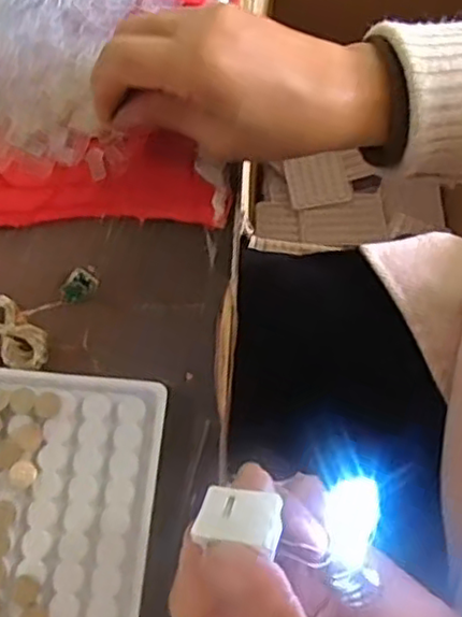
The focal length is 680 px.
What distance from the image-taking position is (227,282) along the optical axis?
0.34 metres

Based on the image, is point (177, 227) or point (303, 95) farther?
point (177, 227)

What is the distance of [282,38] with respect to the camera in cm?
29.6

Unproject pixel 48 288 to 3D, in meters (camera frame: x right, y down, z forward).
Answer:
(-0.090, -0.011, 0.340)

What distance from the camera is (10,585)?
302 mm

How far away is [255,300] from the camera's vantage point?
0.49 metres

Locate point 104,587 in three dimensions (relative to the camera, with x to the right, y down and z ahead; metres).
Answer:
(-0.053, 0.115, 0.305)

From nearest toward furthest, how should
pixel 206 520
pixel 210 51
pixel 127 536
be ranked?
pixel 206 520 → pixel 210 51 → pixel 127 536

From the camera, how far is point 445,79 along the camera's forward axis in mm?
298

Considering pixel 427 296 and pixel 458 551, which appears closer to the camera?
pixel 458 551

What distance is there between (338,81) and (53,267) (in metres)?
0.17

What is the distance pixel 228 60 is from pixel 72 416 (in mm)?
174

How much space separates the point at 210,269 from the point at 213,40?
0.373 ft

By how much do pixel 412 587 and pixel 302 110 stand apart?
196 mm

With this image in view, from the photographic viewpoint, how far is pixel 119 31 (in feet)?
0.97

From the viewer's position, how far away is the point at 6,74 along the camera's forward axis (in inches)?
14.16

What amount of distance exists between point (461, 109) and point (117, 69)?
158 mm

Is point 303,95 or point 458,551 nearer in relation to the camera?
point 303,95

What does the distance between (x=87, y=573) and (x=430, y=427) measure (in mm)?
247

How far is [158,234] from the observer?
347 mm

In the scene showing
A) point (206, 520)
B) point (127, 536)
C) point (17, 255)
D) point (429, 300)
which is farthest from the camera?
point (429, 300)

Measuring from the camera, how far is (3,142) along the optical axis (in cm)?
35.3

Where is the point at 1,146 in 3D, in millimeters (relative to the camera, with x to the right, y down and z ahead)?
(-120, -85, 353)
